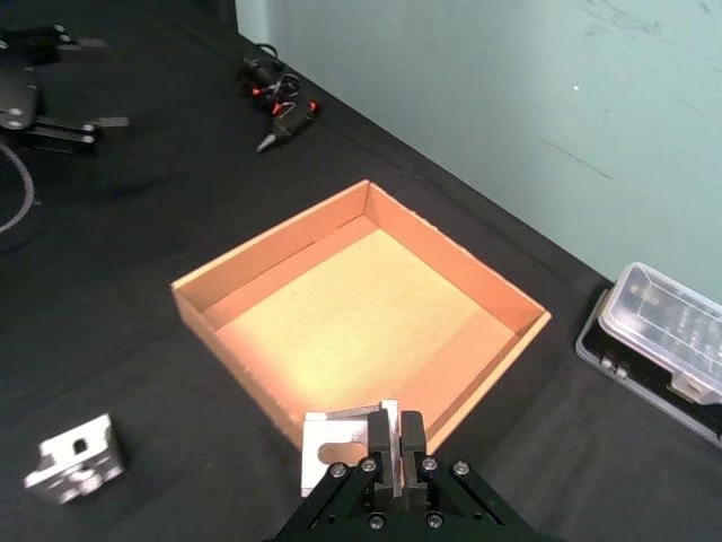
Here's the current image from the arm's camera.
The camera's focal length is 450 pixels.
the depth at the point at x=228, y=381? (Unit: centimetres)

31.1 centimetres.

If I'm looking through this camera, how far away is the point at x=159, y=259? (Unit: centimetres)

37.1 centimetres.

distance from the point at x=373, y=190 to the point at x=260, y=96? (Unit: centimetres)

20.7 centimetres.

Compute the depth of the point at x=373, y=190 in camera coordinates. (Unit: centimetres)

41.6 centimetres.

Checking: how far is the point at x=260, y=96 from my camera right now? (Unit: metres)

0.515 metres.

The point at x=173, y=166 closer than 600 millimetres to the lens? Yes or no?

Yes.

